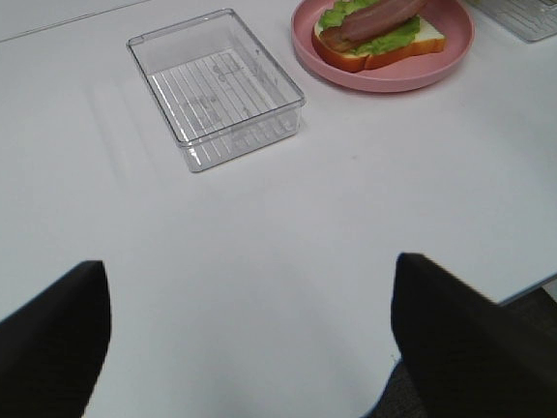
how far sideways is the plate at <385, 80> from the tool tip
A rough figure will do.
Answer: Right by 15 centimeters.
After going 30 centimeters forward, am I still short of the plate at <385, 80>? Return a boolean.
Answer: True
